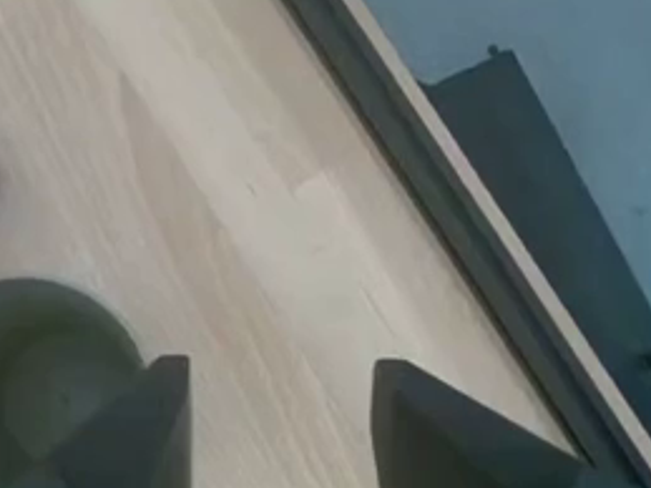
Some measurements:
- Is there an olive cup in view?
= yes
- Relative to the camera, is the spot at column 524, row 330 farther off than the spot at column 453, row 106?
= no
